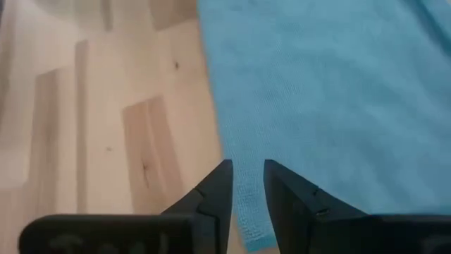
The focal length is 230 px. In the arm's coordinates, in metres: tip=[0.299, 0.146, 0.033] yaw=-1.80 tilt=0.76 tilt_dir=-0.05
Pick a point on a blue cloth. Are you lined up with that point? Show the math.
Blue cloth: pixel (246, 169)
Going straight down, the gripper lands at: (252, 181)
Offset right in the image ≈ -0.003 m
Offset up in the image ≈ 0.008 m
Image right, in the arm's axes = (cos(yaw), sin(yaw)) = (cos(-1.80), sin(-1.80)) = (-0.227, -0.974)
Image up, in the arm's axes = (-sin(yaw), cos(yaw)) = (0.974, -0.227)
Move = offset right × image right + offset up × image up = -0.003 × (-0.227, -0.974) + 0.008 × (0.974, -0.227) = (0.008, 0.001) m
Goal = tip + move = (0.299, 0.146) + (0.008, 0.001) = (0.307, 0.147) m
Length of the move = √(0.008² + 0.001²) = 0.008 m
Lined up (within 0.02 m)? 0.008 < 0.02, so yes
